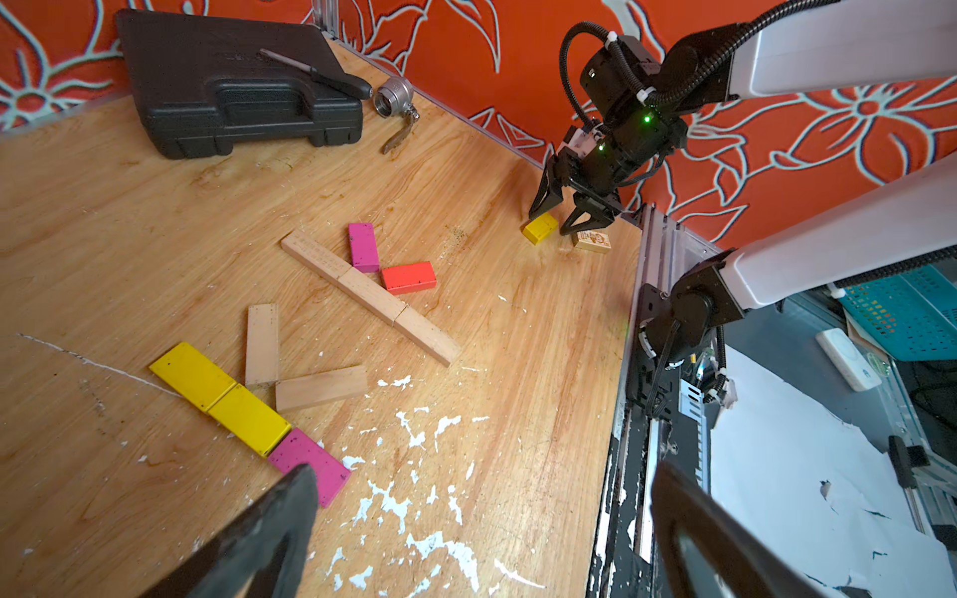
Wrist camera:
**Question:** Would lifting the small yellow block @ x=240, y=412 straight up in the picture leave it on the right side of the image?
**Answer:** No

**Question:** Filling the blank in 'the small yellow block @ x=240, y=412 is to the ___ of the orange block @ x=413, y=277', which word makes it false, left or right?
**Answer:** Right

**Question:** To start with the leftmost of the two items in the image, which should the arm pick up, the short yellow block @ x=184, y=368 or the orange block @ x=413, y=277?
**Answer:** The short yellow block

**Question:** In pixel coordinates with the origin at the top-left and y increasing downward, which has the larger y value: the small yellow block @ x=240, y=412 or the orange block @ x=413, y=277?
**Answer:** The small yellow block

